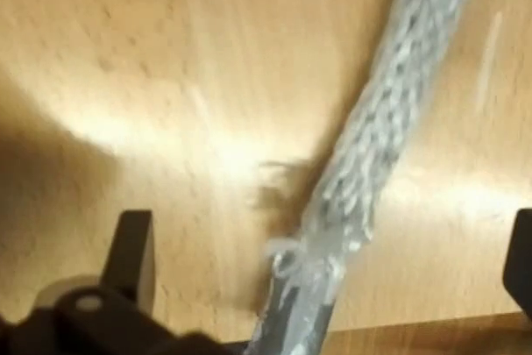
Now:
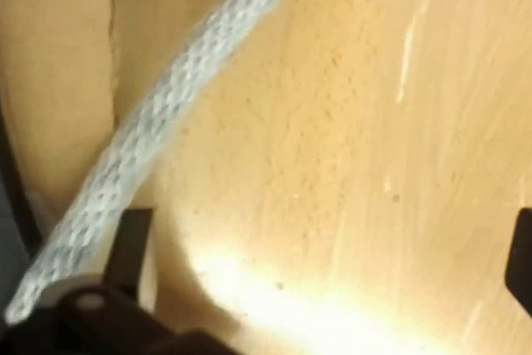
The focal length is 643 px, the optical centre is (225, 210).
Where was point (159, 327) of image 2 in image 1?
on the gripper
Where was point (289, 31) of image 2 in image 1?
out of view
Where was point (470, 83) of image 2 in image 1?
out of view
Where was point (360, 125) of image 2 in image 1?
out of view
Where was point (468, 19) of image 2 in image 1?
out of view
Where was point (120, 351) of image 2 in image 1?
on the gripper
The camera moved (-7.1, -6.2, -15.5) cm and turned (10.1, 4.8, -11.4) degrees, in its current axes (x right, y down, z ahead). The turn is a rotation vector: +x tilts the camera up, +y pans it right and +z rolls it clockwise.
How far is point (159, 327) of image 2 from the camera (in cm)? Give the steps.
Match in image 1: it moves with the camera, so can't triangulate
Depth by eye ≈ 10.5 cm
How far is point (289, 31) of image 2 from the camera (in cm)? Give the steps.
Match in image 1: out of view, so can't triangulate
Depth by eye ≈ 28.2 cm
